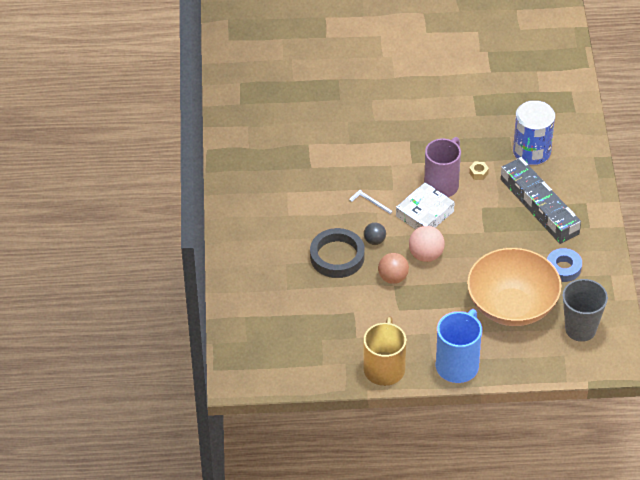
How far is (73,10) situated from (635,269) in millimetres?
1679

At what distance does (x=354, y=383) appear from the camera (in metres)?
3.839

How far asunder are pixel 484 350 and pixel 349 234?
352 mm

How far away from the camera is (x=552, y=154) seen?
419.1 centimetres

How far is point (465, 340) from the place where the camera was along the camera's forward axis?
3860 millimetres

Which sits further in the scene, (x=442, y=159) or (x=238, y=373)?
(x=442, y=159)

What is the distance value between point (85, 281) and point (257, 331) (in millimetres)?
1314

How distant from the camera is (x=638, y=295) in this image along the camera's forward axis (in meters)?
5.107

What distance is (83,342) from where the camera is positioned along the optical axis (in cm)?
503.2

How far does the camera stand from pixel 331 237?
4041 millimetres

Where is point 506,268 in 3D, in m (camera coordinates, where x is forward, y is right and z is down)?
(3.976, 0.344, 0.053)

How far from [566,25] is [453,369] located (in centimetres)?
94.6

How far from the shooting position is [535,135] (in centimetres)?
410.4

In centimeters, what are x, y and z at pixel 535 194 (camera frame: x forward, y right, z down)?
(407.2, 40.7, -8.6)

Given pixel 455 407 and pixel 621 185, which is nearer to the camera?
pixel 455 407

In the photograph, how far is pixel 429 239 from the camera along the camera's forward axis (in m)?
3.972
